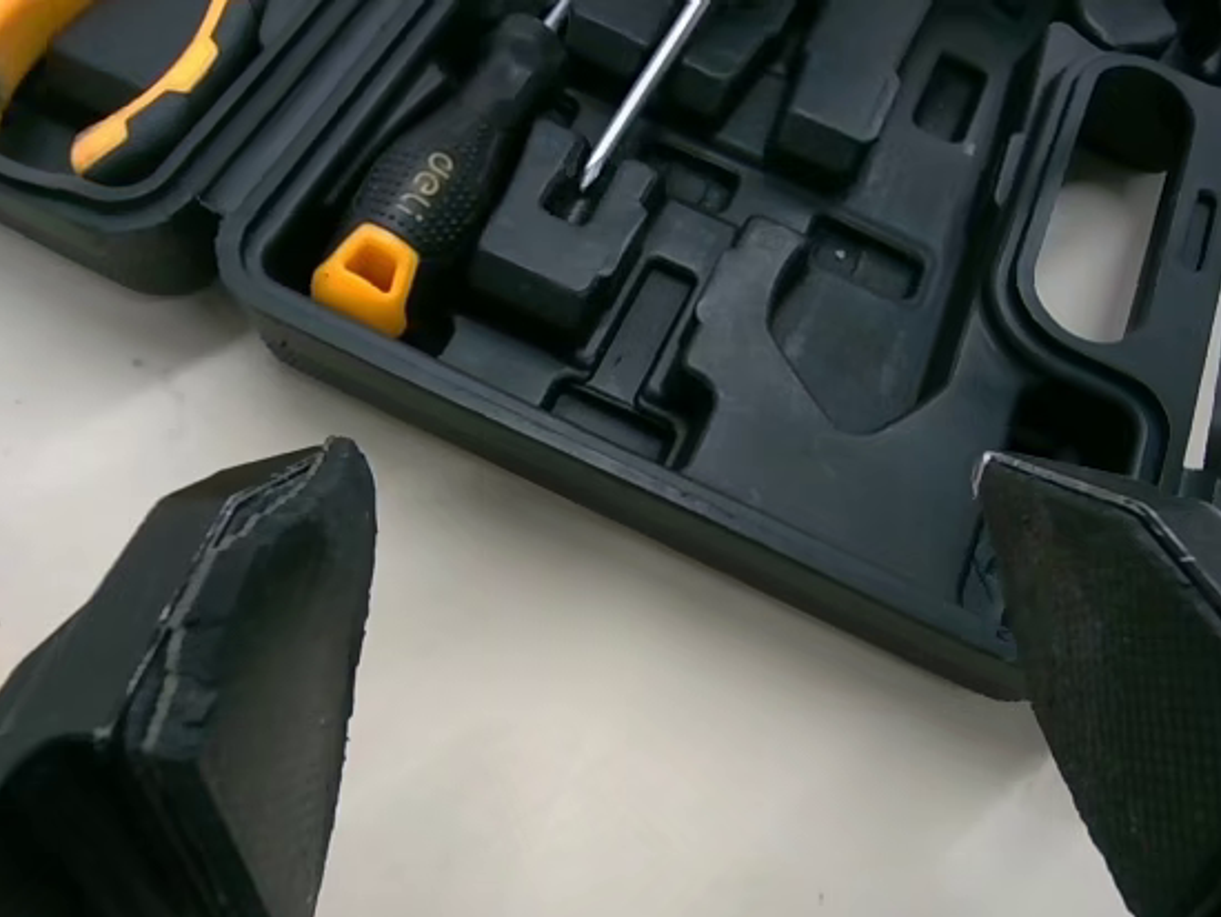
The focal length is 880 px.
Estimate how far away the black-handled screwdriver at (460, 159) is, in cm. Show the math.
Actual size ≈ 2.1 cm
Endpoints: (409, 132), (503, 183)
Apparent size = √((503 − 409)² + (183 − 132)²) = 107 px
Distance from the camera = focal length × actual size / apparent size = 880 × 2.1 / 107 = 17.3 cm
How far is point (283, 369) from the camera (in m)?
0.194
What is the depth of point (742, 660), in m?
0.173
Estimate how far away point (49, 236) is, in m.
0.180
